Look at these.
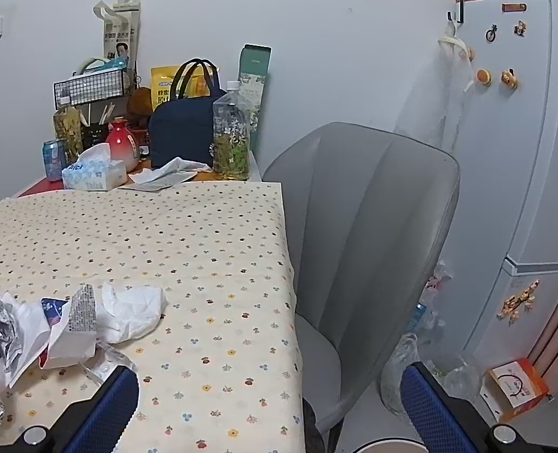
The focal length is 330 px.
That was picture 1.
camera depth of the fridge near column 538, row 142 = 0.705 meters
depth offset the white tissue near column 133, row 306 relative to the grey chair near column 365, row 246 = -0.342 meters
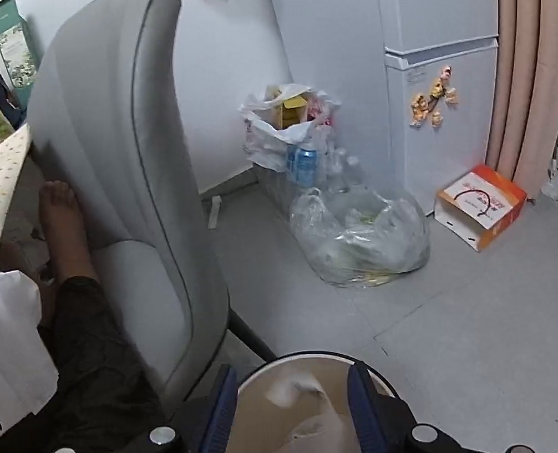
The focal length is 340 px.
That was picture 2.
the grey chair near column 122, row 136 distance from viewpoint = 0.292 meters
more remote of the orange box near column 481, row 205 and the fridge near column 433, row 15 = the orange box
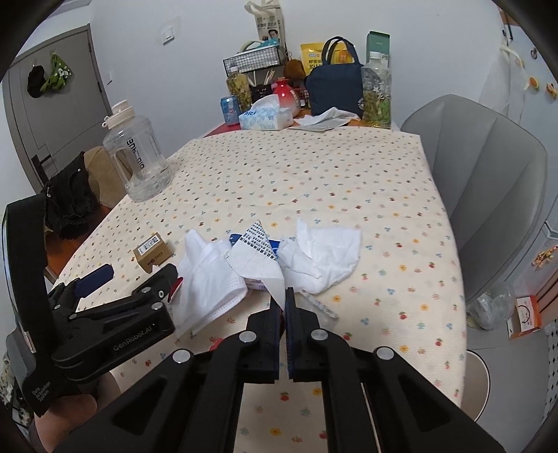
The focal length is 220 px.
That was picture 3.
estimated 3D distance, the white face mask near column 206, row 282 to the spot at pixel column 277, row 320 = 0.104 meters
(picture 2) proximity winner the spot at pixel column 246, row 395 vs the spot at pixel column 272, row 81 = the spot at pixel column 246, row 395
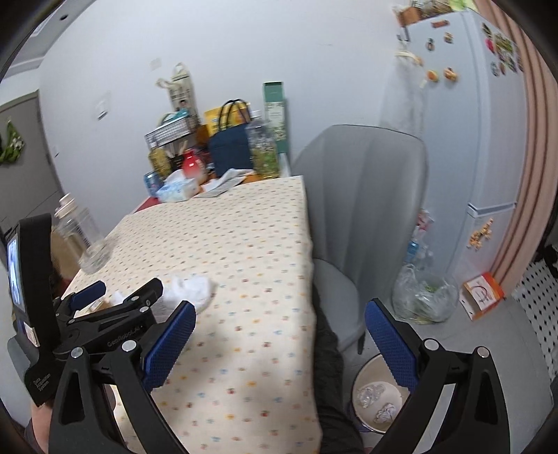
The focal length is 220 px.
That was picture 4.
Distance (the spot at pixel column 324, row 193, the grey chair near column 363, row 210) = 0.157 meters
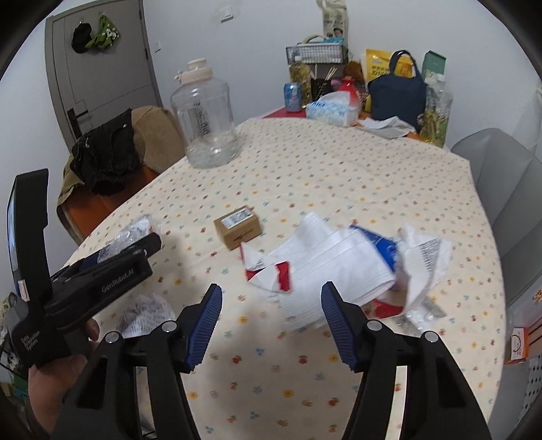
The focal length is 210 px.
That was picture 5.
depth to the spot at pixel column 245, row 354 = 0.154 meters
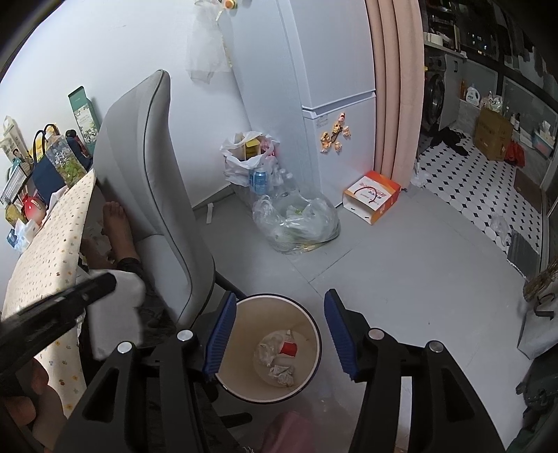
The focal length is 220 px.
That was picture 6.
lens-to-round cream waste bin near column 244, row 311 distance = 0.484 meters
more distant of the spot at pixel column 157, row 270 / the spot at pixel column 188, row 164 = the spot at pixel column 188, row 164
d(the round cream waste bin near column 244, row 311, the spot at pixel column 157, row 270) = 0.281 meters
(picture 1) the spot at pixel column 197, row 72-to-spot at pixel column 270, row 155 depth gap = 0.315 meters
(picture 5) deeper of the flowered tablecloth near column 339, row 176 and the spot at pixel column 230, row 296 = the flowered tablecloth near column 339, row 176
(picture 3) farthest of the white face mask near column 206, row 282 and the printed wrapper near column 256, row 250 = the white face mask
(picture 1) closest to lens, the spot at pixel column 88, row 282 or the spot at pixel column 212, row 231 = the spot at pixel column 88, row 282
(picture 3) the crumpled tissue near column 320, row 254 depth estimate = 0.198 meters
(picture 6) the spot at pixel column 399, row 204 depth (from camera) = 1.052 meters
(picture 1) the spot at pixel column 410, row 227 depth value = 0.525 meters
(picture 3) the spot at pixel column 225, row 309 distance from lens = 0.161 meters
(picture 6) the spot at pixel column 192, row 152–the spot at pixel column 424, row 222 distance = 1.324 meters
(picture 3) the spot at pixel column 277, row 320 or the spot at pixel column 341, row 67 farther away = the spot at pixel column 341, row 67
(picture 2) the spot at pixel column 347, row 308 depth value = 0.898 meters
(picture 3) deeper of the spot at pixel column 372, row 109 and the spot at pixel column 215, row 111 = the spot at pixel column 215, row 111
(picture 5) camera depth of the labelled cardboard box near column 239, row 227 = 0.226 meters
